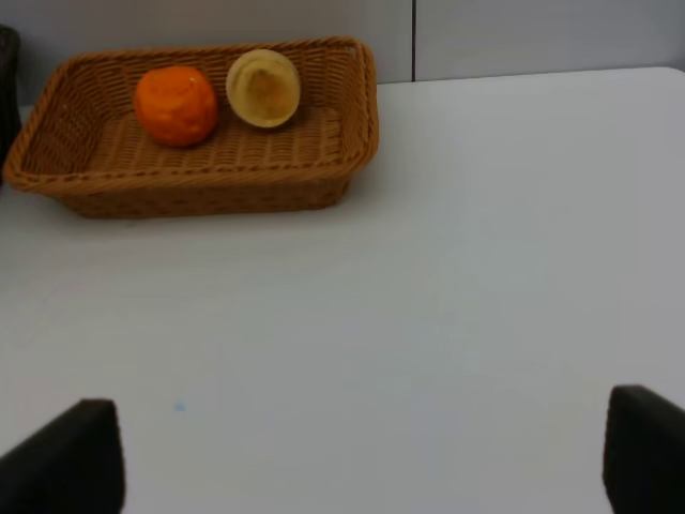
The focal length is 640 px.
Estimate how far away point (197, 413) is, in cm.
41.0
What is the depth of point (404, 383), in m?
0.41
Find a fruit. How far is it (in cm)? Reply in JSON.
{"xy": [177, 111], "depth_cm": 54.7}
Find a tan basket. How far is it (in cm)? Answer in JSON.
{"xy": [81, 152], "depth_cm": 58.0}
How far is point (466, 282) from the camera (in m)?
0.47
